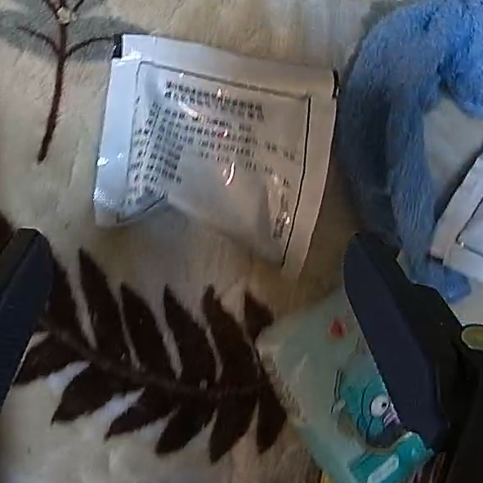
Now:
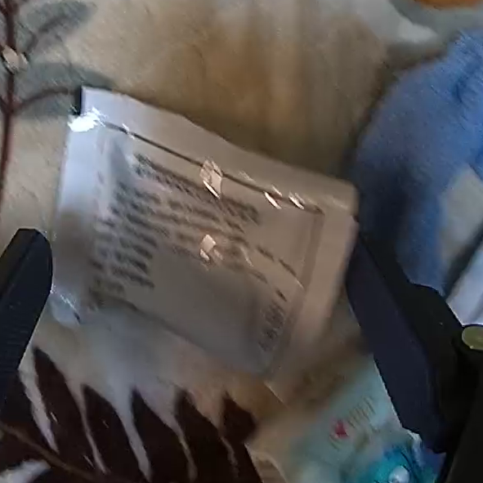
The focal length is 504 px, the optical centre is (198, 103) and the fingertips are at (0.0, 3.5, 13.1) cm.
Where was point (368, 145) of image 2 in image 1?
[356, 73]
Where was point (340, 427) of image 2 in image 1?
[338, 326]
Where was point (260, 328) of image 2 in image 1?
[271, 221]
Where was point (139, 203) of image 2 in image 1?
[168, 119]
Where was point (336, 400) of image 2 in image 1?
[334, 299]
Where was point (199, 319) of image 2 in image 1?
[221, 217]
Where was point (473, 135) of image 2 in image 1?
[445, 60]
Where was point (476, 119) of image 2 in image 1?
[445, 46]
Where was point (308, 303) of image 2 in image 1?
[306, 186]
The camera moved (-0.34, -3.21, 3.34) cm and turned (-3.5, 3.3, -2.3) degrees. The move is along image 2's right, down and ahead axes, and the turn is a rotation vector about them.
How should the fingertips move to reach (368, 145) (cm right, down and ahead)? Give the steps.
Same point in image 1: (356, 73)
Lens distortion: small
With the camera's turn undone = (356, 73) rotated by (3.5, -3.3, 2.3) degrees = (327, 48)
Shift in y = 48 - 145 = -97 px
Pixels from centre = 48 - 103 = -55 px
Depth = (focal length * move down - pixels from centre * move ahead) / shift = (504 * (-3.21) - (-55) * 3.34) / (-97) = (-1617.84 - (-183.7)) / (-97) = -1434.14 / (-97) = 14.8 cm
Right of the camera ≈ 5.2 cm
Down from the camera ≈ 1.3 cm
From the fingertips = (right, down, depth) - fingertips = (5.2, 1.3, 14.8) - (0.0, 3.5, 13.1) = (5.2, -2.2, 1.7) cm
Is that point where the fingertips would close? no
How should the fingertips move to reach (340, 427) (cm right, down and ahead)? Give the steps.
Same point in image 1: (338, 326)
Lens distortion: too large to triangulate
Depth by eye ≈ 12.0 cm
Right of the camera ≈ 4.1 cm
Down from the camera ≈ 9.4 cm
From the fingertips = (right, down, depth) - fingertips = (4.1, 9.4, 12.0) - (0.0, 3.5, 13.1) = (4.1, 5.9, -1.1) cm
Is that point where the fingertips would close? no
